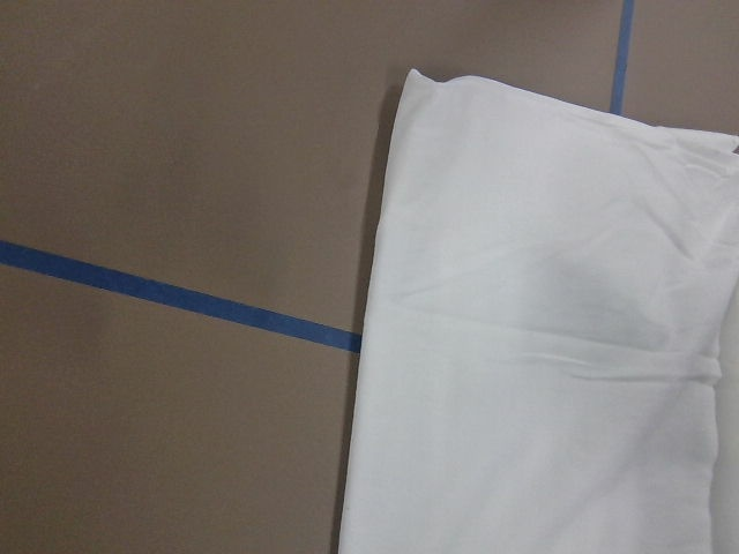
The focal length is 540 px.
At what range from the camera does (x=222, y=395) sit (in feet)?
0.845

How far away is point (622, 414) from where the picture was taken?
0.333 meters

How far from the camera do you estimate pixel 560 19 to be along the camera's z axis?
1.211 feet

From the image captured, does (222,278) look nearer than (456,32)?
Yes

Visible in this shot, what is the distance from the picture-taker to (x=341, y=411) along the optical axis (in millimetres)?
276

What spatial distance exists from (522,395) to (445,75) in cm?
19.8

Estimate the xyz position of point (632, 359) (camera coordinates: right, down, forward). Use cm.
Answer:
(16.7, 5.1, 34.2)

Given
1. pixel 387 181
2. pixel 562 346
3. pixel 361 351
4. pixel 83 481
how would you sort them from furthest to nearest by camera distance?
1. pixel 562 346
2. pixel 387 181
3. pixel 361 351
4. pixel 83 481

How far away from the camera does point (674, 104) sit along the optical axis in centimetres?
39.6

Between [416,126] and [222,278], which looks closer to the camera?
[222,278]

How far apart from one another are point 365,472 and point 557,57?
0.294 meters

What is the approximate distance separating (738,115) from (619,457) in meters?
0.288

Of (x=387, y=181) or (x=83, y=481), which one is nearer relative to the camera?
(x=83, y=481)

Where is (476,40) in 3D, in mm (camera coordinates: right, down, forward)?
(68, -153, 342)

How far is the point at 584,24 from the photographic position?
1.234 feet

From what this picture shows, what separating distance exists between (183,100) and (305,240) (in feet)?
0.307

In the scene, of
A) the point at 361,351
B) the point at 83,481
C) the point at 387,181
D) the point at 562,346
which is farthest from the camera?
the point at 562,346

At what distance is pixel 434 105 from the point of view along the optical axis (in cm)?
32.0

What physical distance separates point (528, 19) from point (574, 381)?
0.239 meters

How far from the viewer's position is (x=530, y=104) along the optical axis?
1.141 ft

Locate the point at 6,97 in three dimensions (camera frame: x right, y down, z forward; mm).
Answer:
(-168, -84, 246)

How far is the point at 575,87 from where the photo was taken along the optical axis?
0.365 m

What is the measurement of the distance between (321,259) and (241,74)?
0.352ft
